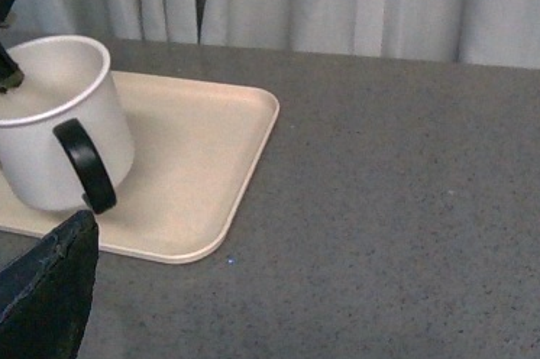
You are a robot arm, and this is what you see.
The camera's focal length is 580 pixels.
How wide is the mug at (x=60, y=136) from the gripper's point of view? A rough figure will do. 10 cm
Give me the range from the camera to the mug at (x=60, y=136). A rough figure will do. 36 cm
